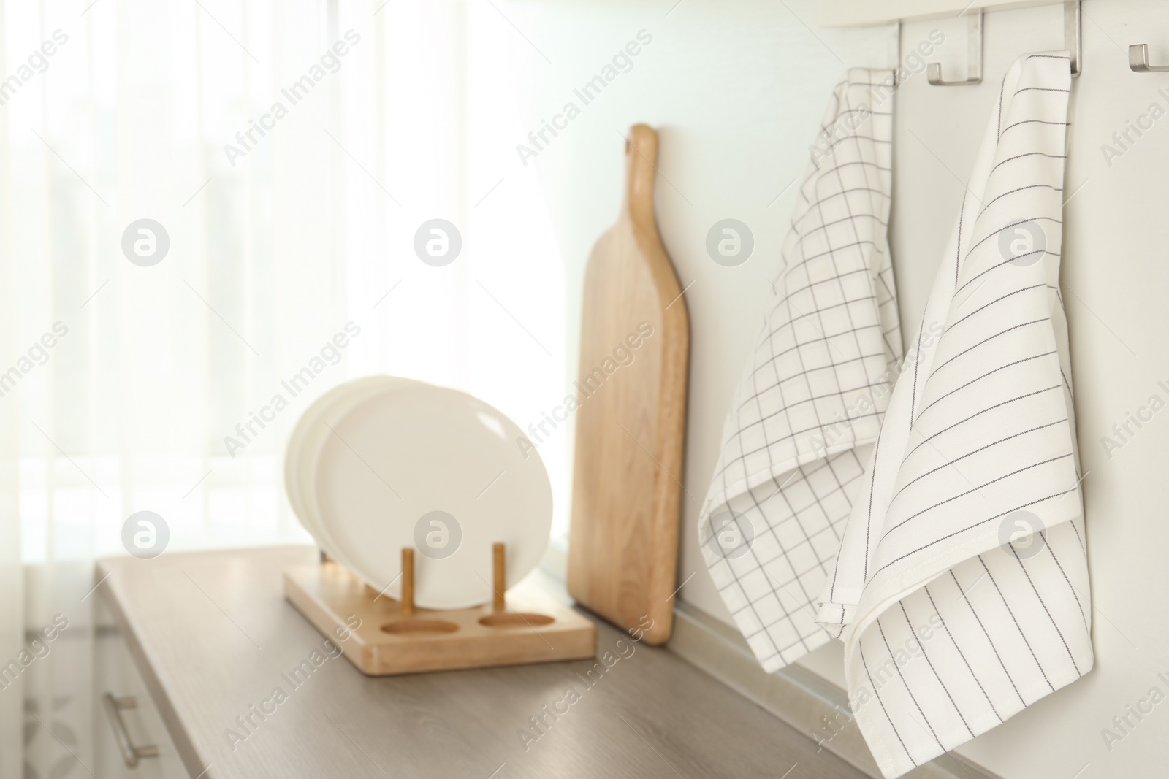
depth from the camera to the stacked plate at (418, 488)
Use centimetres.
~160.5cm
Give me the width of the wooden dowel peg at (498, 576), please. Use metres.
~0.013m
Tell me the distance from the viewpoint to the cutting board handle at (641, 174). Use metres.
~1.618m
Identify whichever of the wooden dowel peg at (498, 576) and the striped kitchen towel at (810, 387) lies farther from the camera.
The wooden dowel peg
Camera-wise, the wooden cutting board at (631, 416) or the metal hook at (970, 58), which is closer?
The metal hook
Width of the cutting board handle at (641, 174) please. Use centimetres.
~3.0cm
